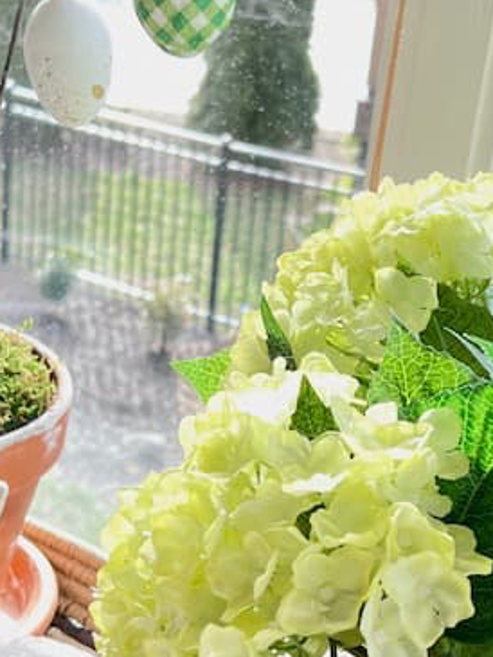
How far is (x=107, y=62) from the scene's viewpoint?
3.07 feet

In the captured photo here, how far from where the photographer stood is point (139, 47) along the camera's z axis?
1251 millimetres

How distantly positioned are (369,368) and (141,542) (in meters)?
0.14

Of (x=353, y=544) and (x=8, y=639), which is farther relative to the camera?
(x=8, y=639)

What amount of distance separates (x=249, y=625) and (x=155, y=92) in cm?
87

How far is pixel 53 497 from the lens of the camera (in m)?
1.44

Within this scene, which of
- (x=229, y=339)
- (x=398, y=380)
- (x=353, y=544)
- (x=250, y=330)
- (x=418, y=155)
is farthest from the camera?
(x=229, y=339)

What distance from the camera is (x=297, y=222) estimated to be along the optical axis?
1.18 metres

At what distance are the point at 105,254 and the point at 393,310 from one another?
0.83 meters

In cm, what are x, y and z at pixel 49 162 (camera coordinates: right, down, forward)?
(-18, -15, 134)

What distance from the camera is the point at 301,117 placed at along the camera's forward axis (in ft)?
3.80

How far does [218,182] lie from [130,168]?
0.10 m

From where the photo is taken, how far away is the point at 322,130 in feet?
3.76

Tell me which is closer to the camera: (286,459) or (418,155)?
(286,459)

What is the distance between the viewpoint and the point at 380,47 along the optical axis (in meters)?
1.07

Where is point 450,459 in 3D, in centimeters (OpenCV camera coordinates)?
(6, 4, 44)

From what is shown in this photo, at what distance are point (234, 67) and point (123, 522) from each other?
30.1 inches

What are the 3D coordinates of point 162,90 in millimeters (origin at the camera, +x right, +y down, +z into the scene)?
(-73, -205, 1243)

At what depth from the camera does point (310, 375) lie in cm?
48

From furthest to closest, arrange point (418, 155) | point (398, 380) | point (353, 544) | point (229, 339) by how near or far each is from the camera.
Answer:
point (229, 339) > point (418, 155) > point (398, 380) > point (353, 544)

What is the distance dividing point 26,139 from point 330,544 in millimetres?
990

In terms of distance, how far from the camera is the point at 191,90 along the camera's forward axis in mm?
1224
